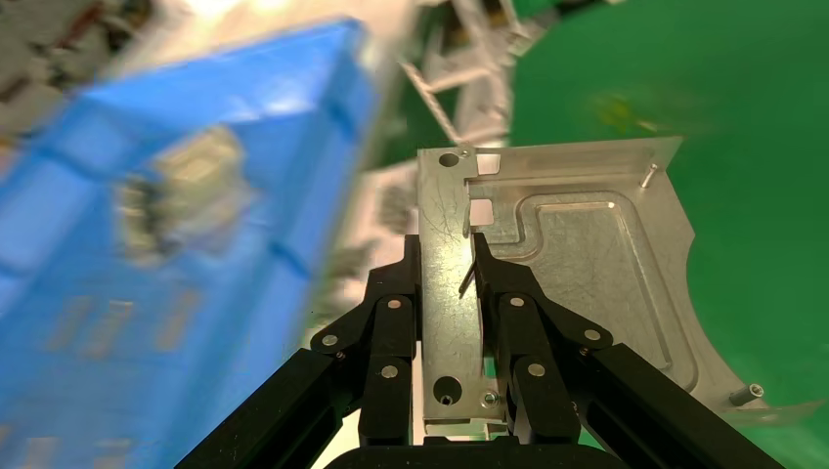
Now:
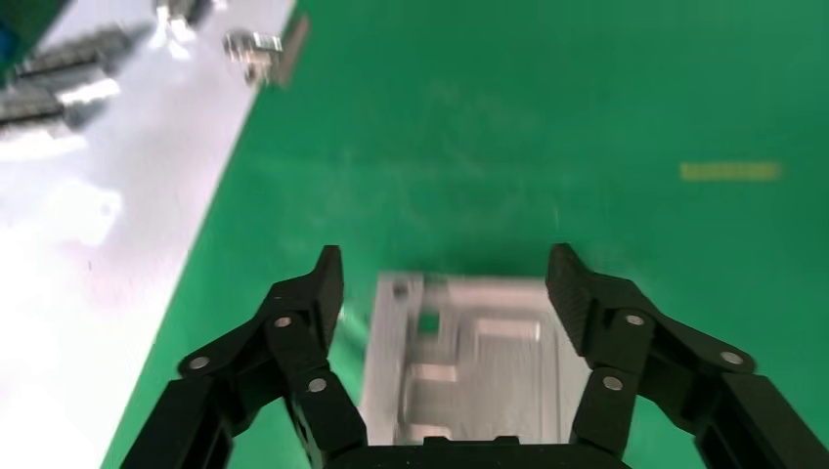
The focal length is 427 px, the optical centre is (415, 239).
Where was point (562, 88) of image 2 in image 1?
[708, 286]
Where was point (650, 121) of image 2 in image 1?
[788, 309]
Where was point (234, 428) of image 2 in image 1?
on the gripper
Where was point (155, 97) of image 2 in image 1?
hidden
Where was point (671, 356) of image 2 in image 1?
on the gripper
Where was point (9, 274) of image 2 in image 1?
hidden
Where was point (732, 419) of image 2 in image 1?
on the gripper
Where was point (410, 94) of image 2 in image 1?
hidden
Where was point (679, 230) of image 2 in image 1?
out of view
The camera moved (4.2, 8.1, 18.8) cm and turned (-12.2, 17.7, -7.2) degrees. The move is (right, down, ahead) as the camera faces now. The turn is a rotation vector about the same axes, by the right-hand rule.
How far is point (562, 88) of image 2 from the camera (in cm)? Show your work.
Match in image 1: (708, 286)
Lens distortion: small
Without the rotation = (708, 286) rotated by (12.2, -17.7, 7.2) degrees = (541, 218)
Shift in y = 218 - 88 = 130 px
Pixels from centre = 218 - 239 = -21 px
Depth = (focal length * move down - pixels from centre * move ahead) / shift = (427 * 8.1 - (-21) * 18.8) / 130 = (3458.7 - (-394.8)) / 130 = 3853.5 / 130 = 29.6 cm
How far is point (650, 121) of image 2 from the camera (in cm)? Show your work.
Match in image 1: (788, 309)
Lens distortion: small
Without the rotation = (788, 309) rotated by (12.2, -17.7, 7.2) degrees = (592, 243)
Shift in y = 243 - 121 = 122 px
Pixels from centre = 243 - 239 = 4 px
Depth = (focal length * move down - pixels from centre * move ahead) / shift = (427 * 8.1 - 4 * 18.8) / 122 = (3458.7 - 75.2) / 122 = 3383.5 / 122 = 27.7 cm
